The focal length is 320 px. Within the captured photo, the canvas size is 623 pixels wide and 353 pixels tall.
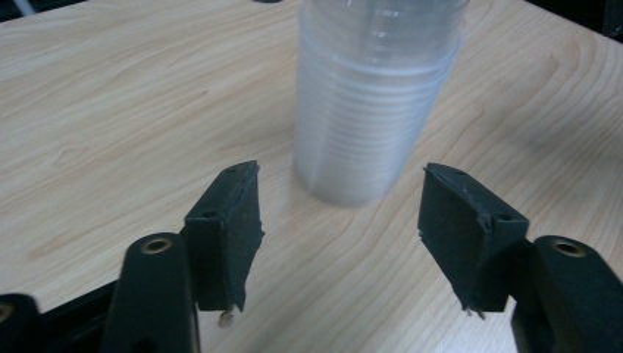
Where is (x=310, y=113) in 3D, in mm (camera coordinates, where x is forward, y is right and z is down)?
(152, 0, -30)

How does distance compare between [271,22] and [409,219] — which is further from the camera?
[271,22]

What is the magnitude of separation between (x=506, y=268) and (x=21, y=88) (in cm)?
32.5

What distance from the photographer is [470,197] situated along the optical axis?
80 mm

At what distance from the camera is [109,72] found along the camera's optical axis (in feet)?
0.84

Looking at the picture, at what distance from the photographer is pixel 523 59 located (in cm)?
31.1

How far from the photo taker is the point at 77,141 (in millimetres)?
214

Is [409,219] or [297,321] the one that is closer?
[297,321]

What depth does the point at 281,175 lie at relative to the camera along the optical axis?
20.8 centimetres

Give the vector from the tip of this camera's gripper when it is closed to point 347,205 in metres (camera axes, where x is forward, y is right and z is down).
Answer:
(0.083, 0.012, 0.010)

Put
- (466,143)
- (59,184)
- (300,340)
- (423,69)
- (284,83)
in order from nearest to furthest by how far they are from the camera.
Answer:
(423,69) < (300,340) < (59,184) < (466,143) < (284,83)

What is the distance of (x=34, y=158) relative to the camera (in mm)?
203

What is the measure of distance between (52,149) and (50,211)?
0.164ft

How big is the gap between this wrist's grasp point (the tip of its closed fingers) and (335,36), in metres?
0.06

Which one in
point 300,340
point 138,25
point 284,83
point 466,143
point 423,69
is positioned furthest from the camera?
point 138,25

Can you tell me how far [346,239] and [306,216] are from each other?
27 mm

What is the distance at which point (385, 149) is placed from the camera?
0.15m

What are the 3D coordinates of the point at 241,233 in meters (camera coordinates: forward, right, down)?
(0.082, -0.018, 0.014)

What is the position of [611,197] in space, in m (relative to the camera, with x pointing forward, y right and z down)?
(0.218, 0.206, 0.014)

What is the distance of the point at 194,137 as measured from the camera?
22.3cm

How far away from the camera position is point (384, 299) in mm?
167

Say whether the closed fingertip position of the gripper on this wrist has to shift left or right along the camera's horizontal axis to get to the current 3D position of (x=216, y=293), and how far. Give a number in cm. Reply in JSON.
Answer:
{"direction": "left", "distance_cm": 3.2}

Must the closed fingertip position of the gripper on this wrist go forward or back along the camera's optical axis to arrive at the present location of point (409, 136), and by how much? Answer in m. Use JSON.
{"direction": "forward", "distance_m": 0.043}

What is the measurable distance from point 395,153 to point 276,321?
0.336 ft

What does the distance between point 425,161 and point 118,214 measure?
20.0cm

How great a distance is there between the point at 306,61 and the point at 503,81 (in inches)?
9.26
